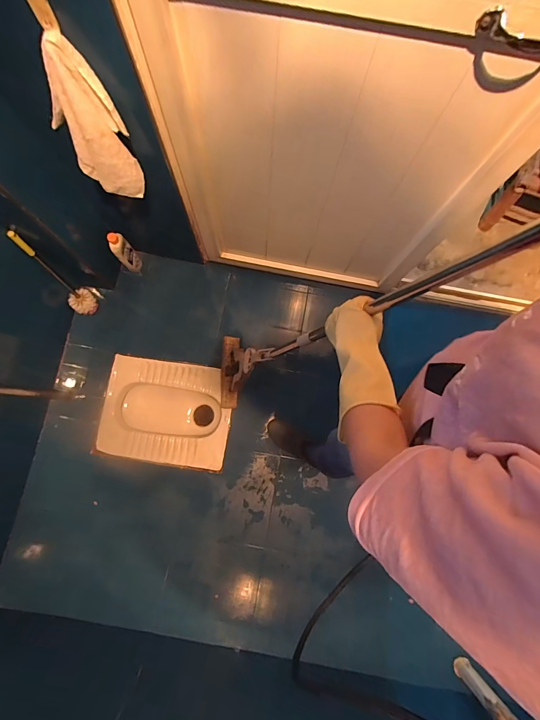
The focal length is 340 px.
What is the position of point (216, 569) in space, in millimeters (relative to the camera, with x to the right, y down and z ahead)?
(-191, 745, 1214)

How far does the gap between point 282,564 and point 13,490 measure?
1073 millimetres

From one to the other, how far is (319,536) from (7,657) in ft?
3.60

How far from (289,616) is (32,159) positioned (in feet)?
5.33

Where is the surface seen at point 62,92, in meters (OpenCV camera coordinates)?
(-0.394, -0.508, 0.646)

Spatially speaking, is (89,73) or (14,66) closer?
(89,73)

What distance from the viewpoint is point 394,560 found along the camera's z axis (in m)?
0.21

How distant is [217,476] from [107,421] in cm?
47.4

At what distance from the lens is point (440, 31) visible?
48.1 centimetres

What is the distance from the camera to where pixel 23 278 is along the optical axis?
1.26 meters

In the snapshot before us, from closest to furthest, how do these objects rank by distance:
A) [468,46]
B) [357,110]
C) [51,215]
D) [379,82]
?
[468,46] < [379,82] < [357,110] < [51,215]

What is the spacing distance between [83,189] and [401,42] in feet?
3.10

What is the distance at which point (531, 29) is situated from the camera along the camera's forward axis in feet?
1.45

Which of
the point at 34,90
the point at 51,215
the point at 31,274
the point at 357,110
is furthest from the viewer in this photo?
the point at 31,274

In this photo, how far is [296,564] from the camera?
1200 mm

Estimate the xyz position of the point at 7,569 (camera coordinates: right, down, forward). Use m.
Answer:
(-0.904, 0.723, 1.175)

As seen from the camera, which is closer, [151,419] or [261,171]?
[261,171]

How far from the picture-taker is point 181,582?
1194mm

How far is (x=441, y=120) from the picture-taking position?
647 millimetres

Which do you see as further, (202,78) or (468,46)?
(202,78)

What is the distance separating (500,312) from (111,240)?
1512 mm

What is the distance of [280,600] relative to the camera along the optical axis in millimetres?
1187

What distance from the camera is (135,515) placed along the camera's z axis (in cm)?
124.3
